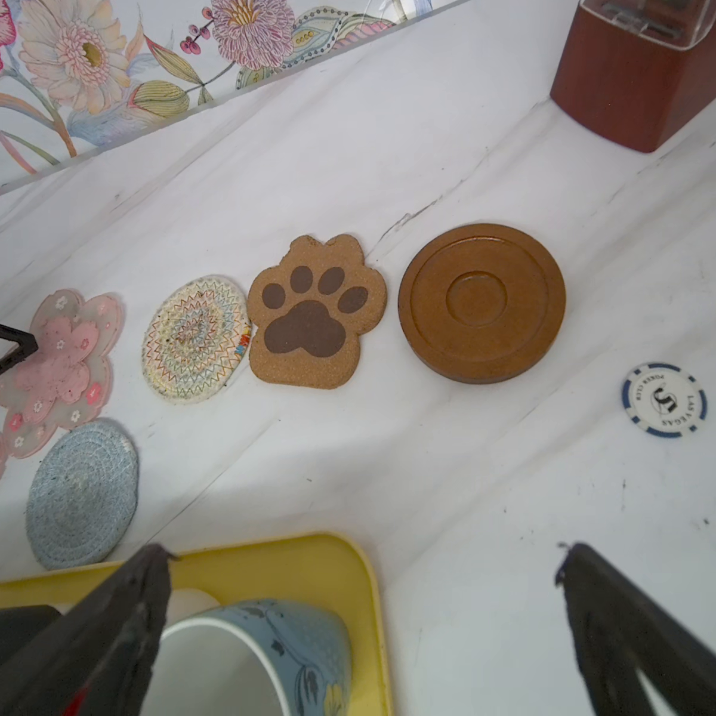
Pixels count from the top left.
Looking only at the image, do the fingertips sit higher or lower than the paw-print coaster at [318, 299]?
lower
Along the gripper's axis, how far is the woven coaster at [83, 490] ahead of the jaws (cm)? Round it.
approx. 17 cm
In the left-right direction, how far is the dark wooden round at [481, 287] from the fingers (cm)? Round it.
right by 9 cm
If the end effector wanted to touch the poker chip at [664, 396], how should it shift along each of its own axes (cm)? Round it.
right by 17 cm, down by 4 cm, forward by 13 cm
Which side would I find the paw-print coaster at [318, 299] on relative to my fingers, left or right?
left
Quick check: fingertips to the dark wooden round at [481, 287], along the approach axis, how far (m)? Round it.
approx. 0.20 m
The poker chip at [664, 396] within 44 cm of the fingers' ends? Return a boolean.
true
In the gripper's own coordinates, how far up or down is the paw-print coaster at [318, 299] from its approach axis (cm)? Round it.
down by 3 cm
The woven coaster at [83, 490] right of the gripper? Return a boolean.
false
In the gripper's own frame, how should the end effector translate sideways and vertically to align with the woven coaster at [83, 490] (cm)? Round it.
left by 22 cm, down by 16 cm
